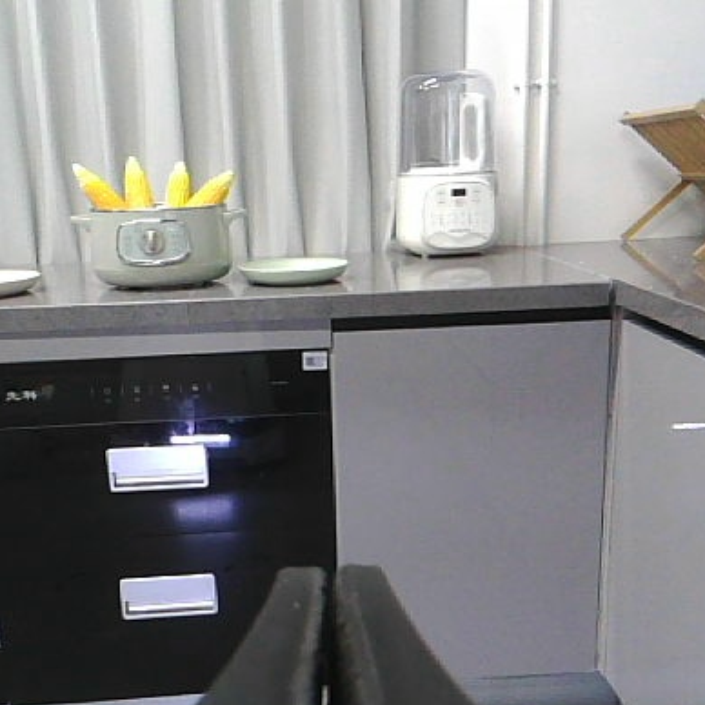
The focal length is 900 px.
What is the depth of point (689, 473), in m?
1.218
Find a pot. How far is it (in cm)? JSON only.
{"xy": [160, 246], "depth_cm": 148.1}
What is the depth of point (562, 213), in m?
2.052
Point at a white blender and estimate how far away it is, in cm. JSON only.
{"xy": [447, 182], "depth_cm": 181.5}
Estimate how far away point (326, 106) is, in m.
1.976
